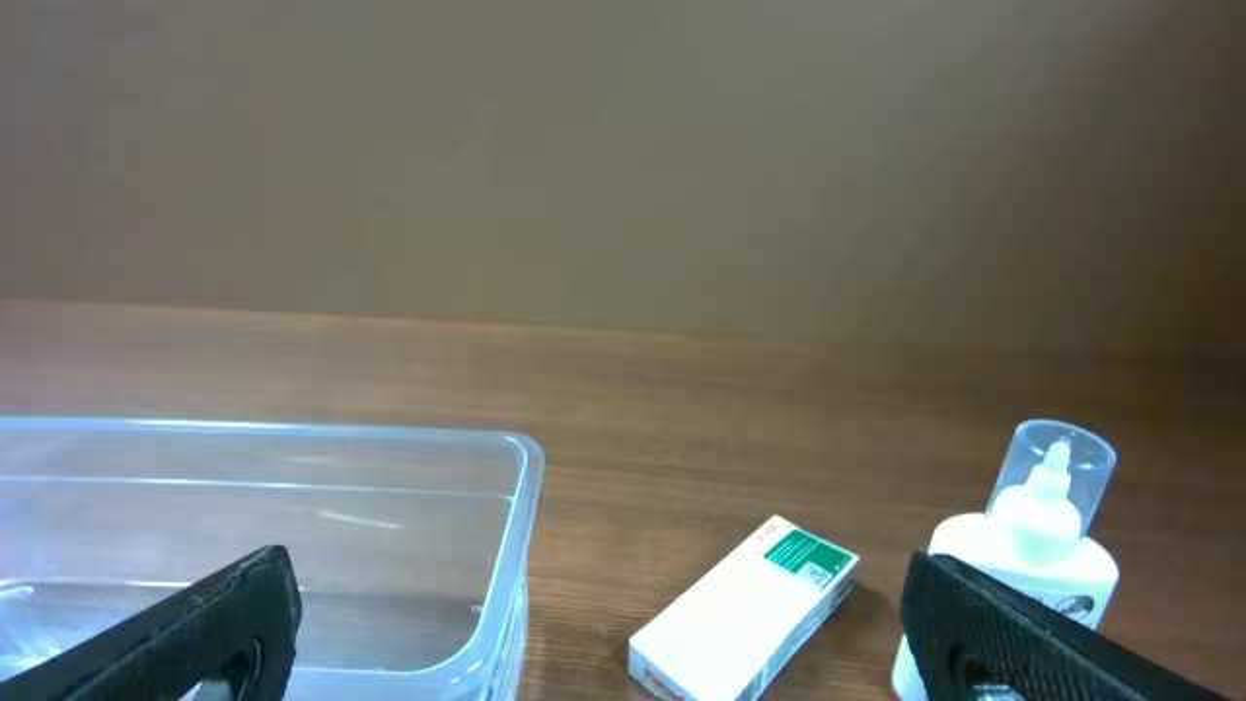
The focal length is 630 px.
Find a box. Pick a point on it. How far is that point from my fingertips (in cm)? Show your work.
Where the fingertips would meet: at (615, 580), depth ≈ 9.5 cm
Box: at (715, 645), depth ≈ 27.4 cm
Ahead = object depth − fingertip depth = 27.4 − 9.5 = 17.9 cm
Right of the fingertips ≈ 4.3 cm
Down from the fingertips ≈ 9.5 cm
Straight-line distance = √(ahead² + right² + down²) = √(17.9² + 4.3² + 9.5²) = 20.7 cm
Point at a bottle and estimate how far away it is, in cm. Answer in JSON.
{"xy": [1023, 542], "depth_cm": 22.3}
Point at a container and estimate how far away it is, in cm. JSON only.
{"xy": [141, 499], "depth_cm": 32.1}
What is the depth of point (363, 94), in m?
0.57
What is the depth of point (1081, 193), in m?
0.54
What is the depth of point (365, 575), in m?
0.34
